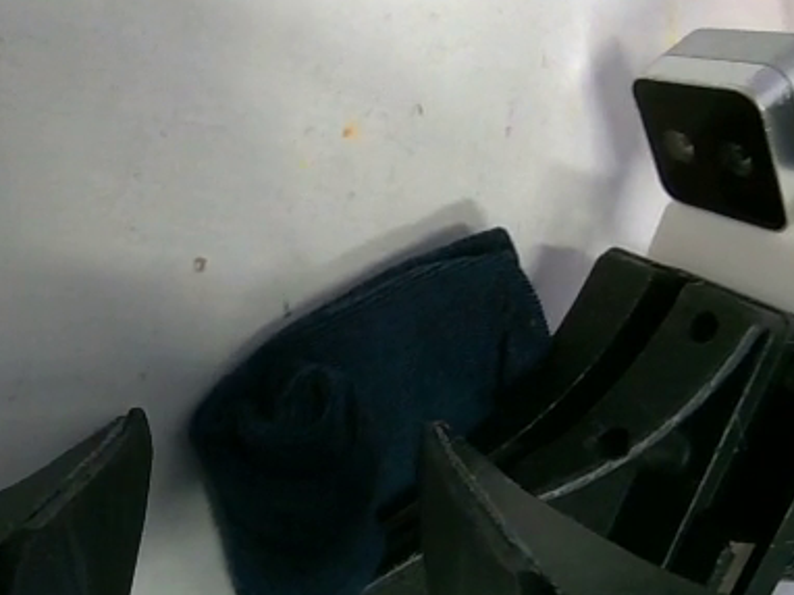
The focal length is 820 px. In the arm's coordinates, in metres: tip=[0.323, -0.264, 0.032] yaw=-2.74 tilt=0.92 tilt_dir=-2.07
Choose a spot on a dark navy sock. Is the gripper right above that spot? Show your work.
Dark navy sock: at (308, 433)
Where the gripper would land: (223, 408)
Offset right in the picture ≈ 0.012 m
Offset up in the picture ≈ -0.006 m
Picture right, in the arm's axes = (cos(yaw), sin(yaw)) = (cos(-2.74), sin(-2.74)) = (-0.920, -0.391)
Picture up, in the arm's axes = (-sin(yaw), cos(yaw)) = (0.391, -0.920)
Move = offset right × picture right + offset up × picture up = 0.012 × (-0.920, -0.391) + (-0.006) × (0.391, -0.920) = (-0.013, 0.001) m
Target = tip + move = (0.323, -0.264) + (-0.013, 0.001) = (0.310, -0.263) m
Distance to move = √((-0.013)² + 0.001²) = 0.013 m
Lined up (within 0.02 m)? 0.013 < 0.02, so yes
